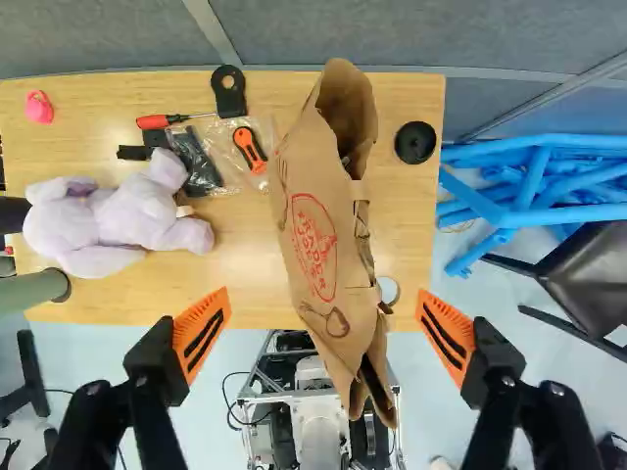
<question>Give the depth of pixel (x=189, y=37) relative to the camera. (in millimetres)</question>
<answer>Pixel (x=189, y=37) sits about 459 mm away.</answer>
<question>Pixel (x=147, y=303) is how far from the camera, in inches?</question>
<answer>Pixel (x=147, y=303) sits about 23.0 in away.</answer>
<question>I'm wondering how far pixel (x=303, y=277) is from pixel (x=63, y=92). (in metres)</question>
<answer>0.704 m</answer>
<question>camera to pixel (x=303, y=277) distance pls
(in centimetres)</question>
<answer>Looks like 49.7 cm.</answer>
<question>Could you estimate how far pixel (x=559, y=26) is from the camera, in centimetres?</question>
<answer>I'd estimate 39.3 cm.</answer>
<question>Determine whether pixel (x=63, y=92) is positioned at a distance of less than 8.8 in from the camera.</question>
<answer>no</answer>
